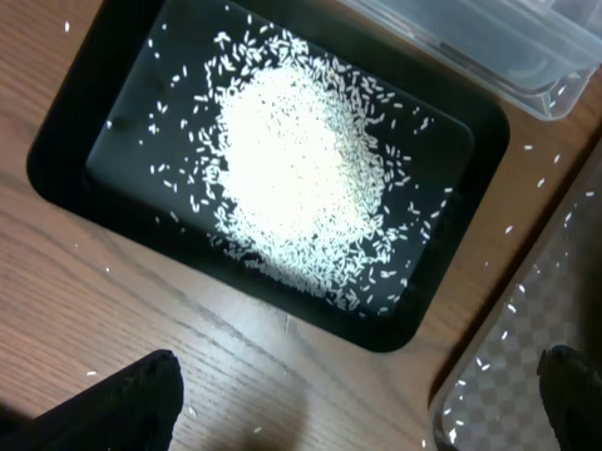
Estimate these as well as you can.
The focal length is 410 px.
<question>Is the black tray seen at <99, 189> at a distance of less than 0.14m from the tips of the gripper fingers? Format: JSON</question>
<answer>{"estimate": false}</answer>
